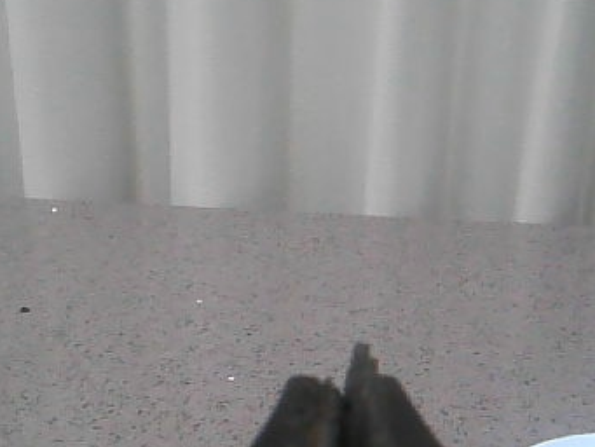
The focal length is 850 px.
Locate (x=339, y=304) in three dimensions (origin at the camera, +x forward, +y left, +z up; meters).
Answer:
(0.591, -0.029, -0.056)

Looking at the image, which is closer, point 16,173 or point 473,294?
point 473,294

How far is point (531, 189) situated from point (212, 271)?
0.939 ft

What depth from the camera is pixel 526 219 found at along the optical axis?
73.9cm

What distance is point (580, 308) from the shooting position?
22.96 inches

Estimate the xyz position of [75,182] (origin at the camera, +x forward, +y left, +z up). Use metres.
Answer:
(0.784, 0.198, 0.037)

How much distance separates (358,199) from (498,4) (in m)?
0.203

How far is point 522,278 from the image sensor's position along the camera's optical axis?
0.629m

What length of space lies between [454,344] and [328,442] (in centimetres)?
45.3

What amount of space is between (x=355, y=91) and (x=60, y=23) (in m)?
0.252

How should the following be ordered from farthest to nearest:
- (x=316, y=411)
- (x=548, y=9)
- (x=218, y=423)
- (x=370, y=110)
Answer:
(x=370, y=110)
(x=548, y=9)
(x=218, y=423)
(x=316, y=411)

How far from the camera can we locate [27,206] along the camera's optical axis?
0.768 metres

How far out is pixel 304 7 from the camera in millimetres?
716

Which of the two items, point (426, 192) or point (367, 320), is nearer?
point (367, 320)

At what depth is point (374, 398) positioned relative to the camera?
0.109m

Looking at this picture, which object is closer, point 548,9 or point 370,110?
point 548,9

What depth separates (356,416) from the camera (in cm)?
11.1

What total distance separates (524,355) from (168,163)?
1.264 feet

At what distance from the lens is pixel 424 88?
71.8cm

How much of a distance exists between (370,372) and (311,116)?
0.637 meters

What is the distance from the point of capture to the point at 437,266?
0.650 m

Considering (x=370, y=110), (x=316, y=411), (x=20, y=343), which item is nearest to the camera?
(x=316, y=411)

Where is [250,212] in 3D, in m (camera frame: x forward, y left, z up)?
(0.762, 0.042, 0.010)
